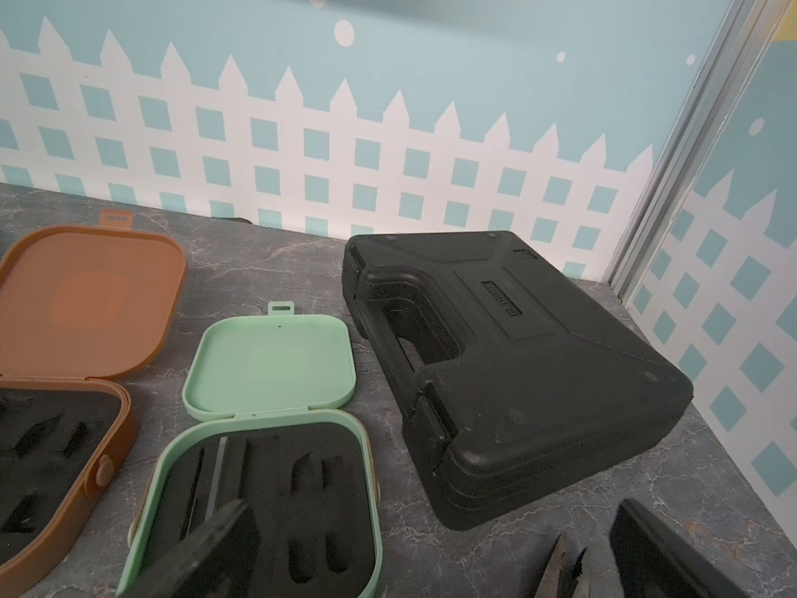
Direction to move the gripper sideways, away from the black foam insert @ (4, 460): right.
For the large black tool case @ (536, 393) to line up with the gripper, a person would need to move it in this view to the left.
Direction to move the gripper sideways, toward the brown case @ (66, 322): left.
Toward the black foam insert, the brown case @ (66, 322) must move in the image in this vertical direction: down.
